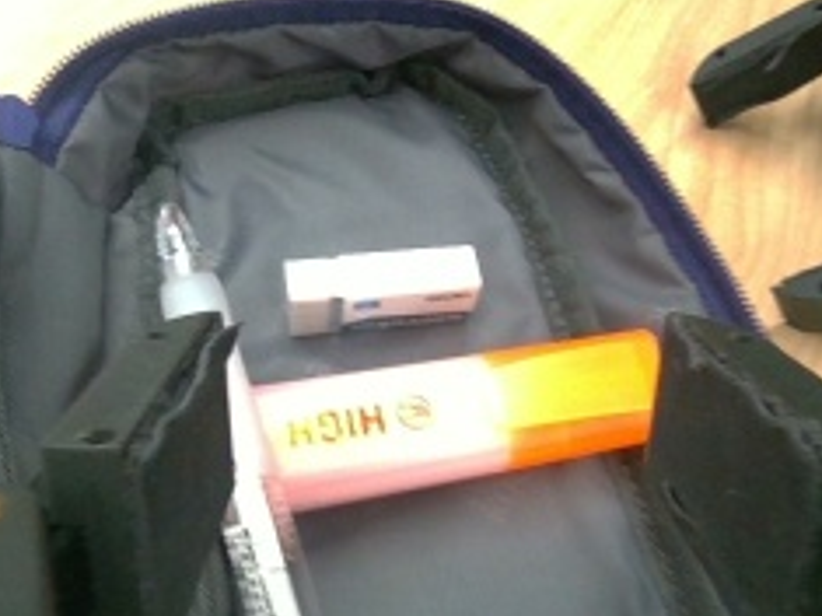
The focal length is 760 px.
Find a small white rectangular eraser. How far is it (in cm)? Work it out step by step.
Position in the image: (414, 285)
Edges: (289, 298), (481, 278)
Size in the image = √((481 - 289)² + (298 - 278)²) = 193 px
Physical size ≈ 4.3 cm
Distance from the camera = focal length · physical size / size in the image = 760 · 4.3 / 193 = 16.9 cm
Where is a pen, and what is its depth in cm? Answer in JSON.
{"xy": [190, 292], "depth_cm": 16.4}
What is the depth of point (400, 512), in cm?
16.0
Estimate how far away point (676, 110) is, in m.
0.243
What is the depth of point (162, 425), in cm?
8.0
